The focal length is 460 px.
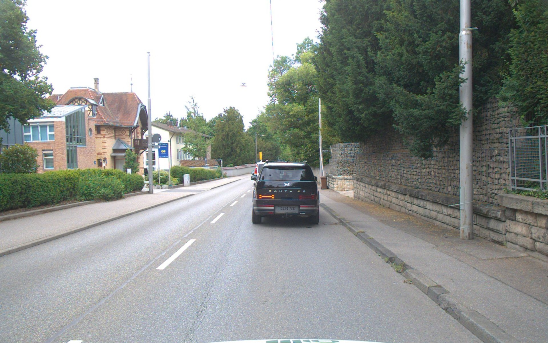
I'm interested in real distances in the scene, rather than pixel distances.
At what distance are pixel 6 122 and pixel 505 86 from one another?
621 inches

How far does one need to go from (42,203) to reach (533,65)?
17.2 m

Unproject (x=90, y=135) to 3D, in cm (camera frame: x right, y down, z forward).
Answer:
(-1957, -327, 4785)

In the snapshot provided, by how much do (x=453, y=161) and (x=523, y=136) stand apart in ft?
10.8

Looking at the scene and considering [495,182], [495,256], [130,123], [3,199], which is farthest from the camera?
[130,123]

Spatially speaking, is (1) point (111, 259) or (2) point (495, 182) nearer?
(1) point (111, 259)

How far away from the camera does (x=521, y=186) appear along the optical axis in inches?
302

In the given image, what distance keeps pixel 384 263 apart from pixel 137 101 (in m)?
54.9

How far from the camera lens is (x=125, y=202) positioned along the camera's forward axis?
22648mm

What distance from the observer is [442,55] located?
9.33 metres

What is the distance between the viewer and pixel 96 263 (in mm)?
7806

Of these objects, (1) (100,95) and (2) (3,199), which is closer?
(2) (3,199)

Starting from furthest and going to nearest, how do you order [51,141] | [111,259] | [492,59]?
[51,141], [492,59], [111,259]

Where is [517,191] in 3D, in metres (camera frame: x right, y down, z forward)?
(4.04, 0.38, 7.80)

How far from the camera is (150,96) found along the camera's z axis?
30739 millimetres

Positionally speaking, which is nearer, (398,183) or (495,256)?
(495,256)

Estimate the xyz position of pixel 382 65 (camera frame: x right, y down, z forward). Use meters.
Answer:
(2.75, -2.59, 12.22)

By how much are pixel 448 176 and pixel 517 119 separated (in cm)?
306

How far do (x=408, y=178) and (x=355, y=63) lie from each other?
3747 millimetres

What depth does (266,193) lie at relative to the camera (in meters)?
12.0

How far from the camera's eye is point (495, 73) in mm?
9444

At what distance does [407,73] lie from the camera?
10.4 meters

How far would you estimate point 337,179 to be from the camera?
2975 centimetres
